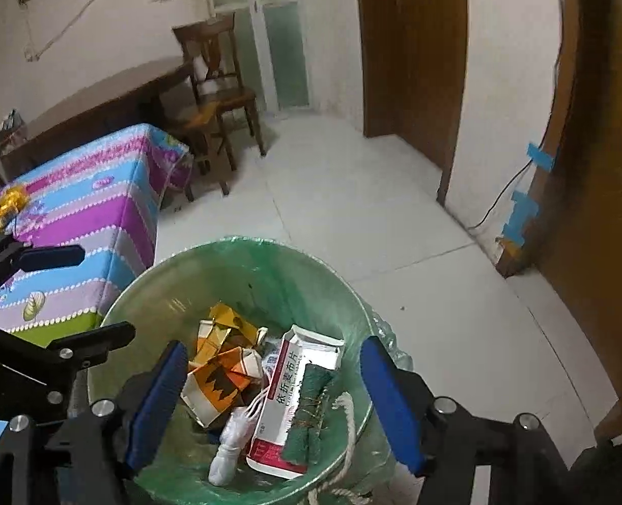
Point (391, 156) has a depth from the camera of 1.66 m.
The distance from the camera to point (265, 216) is 1.35 m.
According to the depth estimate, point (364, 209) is 1.34 m from the camera.
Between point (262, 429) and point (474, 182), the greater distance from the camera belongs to point (474, 182).
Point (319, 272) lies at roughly 0.25 m from the camera.
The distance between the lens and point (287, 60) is 1.93 m.
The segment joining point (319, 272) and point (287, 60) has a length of 2.18 m.
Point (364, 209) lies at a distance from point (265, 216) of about 0.43 m.
